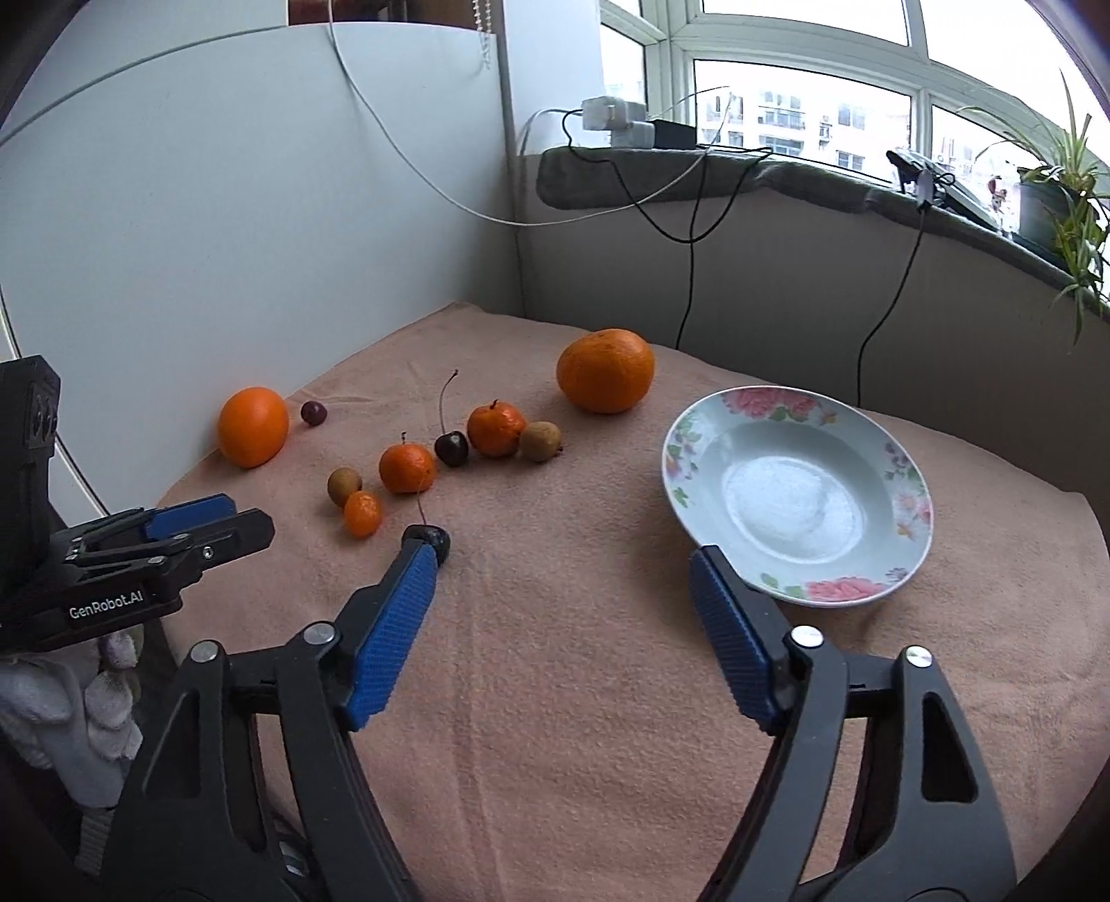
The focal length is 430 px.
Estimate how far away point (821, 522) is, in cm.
22.0
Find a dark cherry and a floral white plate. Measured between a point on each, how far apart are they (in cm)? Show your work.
Dark cherry: at (441, 537), depth ≈ 22.1 cm
Floral white plate: at (811, 499), depth ≈ 23.5 cm
Offset in the image plane ≈ 22.3 cm
Depth offset = 23.5 - 22.1 = 1.4 cm
Straight-line distance = √(offset in the image plane² + depth offset²) = √(22.3² + 1.4²) = 22.3 cm
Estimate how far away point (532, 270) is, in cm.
60.3
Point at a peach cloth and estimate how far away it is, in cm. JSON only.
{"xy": [560, 744], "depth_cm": 14.4}
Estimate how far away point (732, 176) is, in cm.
37.5
